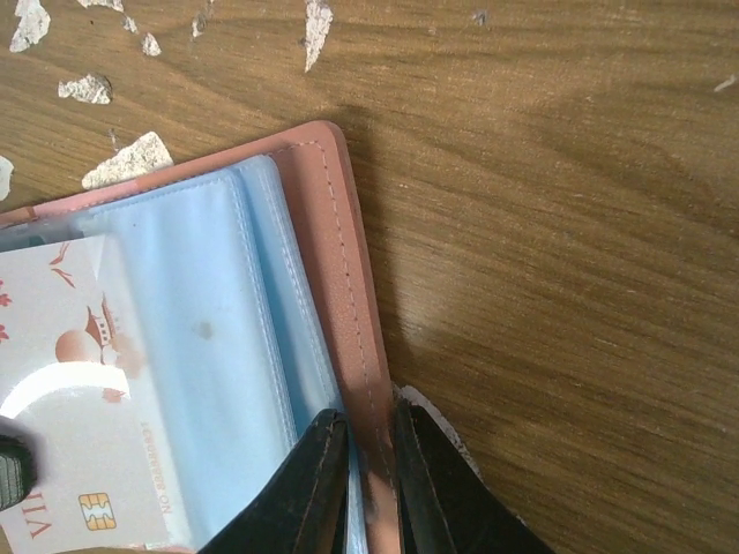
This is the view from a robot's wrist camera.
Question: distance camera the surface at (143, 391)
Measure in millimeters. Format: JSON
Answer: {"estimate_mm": 113}

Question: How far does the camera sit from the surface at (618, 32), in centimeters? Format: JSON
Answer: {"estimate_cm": 7.1}

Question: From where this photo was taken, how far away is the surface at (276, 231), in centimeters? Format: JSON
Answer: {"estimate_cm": 9.1}

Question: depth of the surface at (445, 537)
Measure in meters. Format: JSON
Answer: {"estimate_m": 0.052}

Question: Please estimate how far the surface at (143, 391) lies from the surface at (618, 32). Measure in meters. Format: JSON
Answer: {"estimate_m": 0.125}

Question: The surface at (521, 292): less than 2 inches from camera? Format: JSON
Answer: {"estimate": false}

